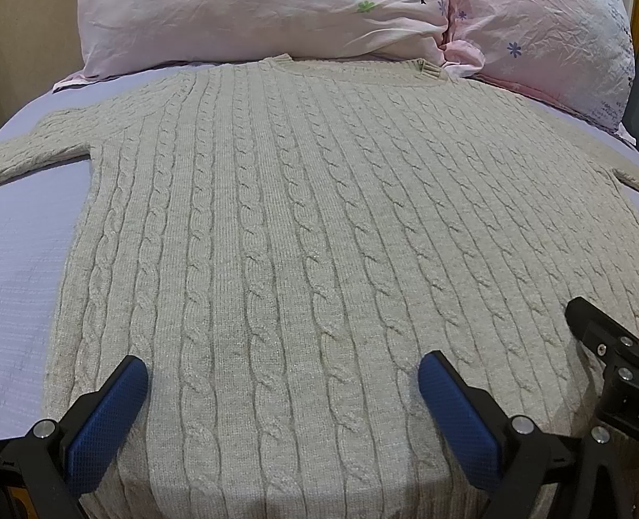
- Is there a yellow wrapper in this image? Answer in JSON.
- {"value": false}
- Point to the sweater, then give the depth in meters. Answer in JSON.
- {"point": [285, 239], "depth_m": 0.143}
